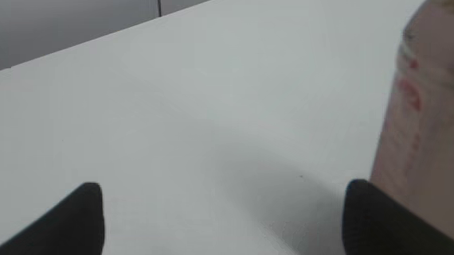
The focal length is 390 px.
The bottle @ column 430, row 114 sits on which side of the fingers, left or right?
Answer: right
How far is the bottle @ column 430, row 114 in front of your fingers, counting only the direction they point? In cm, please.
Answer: approximately 3.9 cm
